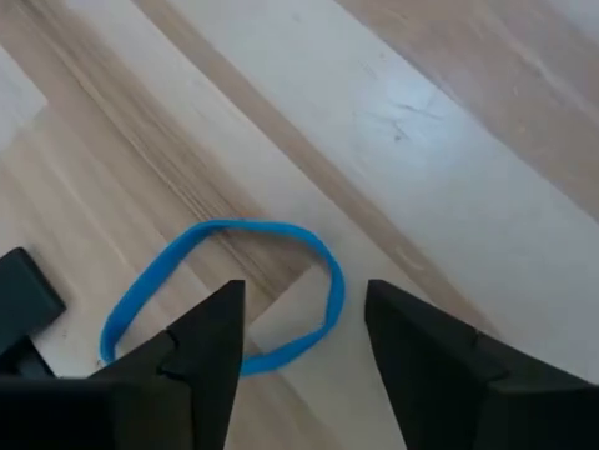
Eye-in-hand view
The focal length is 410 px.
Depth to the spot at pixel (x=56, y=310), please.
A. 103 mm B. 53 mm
A. 103 mm
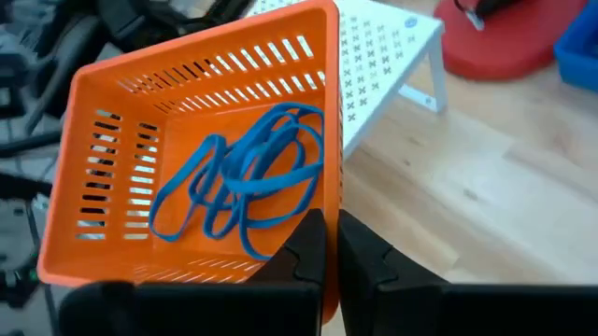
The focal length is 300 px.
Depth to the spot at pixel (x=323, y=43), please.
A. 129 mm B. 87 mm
A. 129 mm
